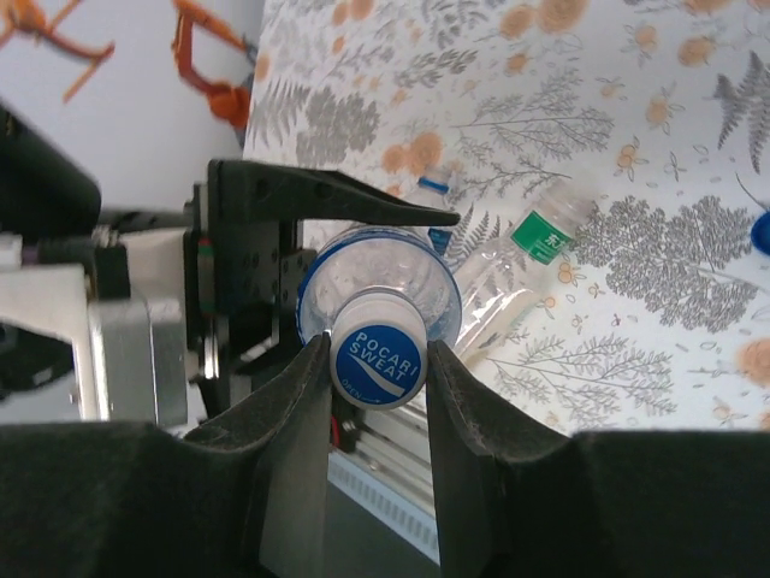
> Sorting items by how far they are from the camera, farthest first, does the bottle at column 501, row 279 come after the cap at column 378, row 360?
No.
> Of the statements the cap at column 378, row 360 is nearer or the bottle at column 501, row 279 is nearer, regarding closeness to the lens, which one is an error?
The bottle is nearer.
> With 12 o'clock as straight ahead, which is closer to the direction of the bottle at column 501, row 279 for a viewer in front of the camera looking back at it: 3 o'clock or 9 o'clock?
9 o'clock.
